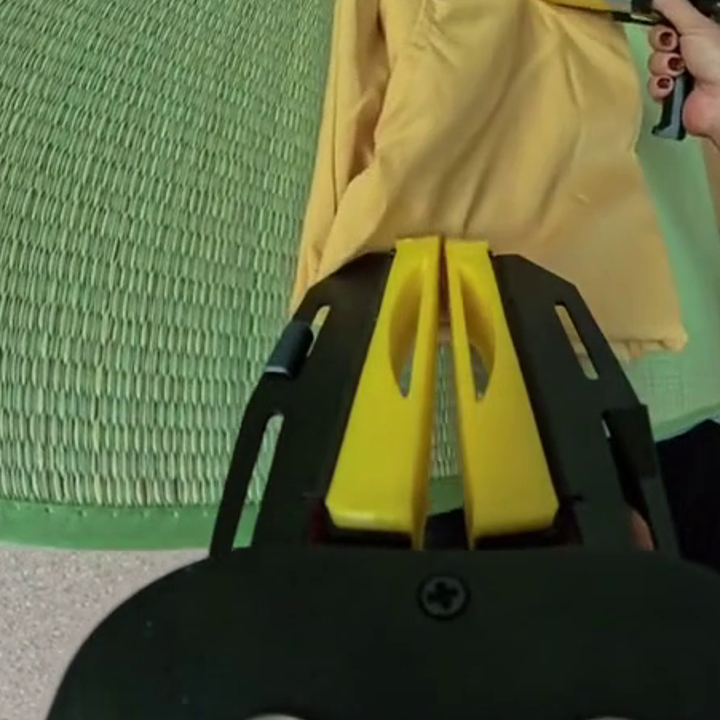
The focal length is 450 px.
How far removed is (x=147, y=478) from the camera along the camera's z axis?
0.380ft

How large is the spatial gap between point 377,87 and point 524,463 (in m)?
0.149

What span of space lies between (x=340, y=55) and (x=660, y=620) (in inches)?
7.37

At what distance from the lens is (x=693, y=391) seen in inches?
16.04

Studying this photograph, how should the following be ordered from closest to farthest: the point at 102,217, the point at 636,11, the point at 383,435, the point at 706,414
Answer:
the point at 383,435, the point at 102,217, the point at 636,11, the point at 706,414

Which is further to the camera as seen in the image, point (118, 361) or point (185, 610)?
point (118, 361)

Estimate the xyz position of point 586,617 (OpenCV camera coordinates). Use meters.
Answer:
(0.026, 0.034, 0.048)

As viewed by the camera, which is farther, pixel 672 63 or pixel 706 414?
pixel 706 414

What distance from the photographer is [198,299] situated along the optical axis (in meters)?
0.127

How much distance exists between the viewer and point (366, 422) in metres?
0.080

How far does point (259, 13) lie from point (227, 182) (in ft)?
0.244

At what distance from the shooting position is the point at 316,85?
0.153 m

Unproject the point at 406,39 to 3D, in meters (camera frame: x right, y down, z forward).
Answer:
(0.015, -0.129, 0.151)

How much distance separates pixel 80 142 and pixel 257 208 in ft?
0.193

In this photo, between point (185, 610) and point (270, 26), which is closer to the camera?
point (185, 610)

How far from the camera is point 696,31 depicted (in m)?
0.169

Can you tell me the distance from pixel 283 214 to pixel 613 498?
0.126 m

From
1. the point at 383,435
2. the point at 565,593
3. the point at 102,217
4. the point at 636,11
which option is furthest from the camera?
the point at 636,11

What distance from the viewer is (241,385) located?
0.134 metres

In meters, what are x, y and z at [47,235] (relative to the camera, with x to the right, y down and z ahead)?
(-0.084, -0.027, 0.102)

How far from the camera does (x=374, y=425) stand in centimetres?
7.9

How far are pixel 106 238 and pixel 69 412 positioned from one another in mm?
46

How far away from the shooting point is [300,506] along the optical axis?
0.071 meters
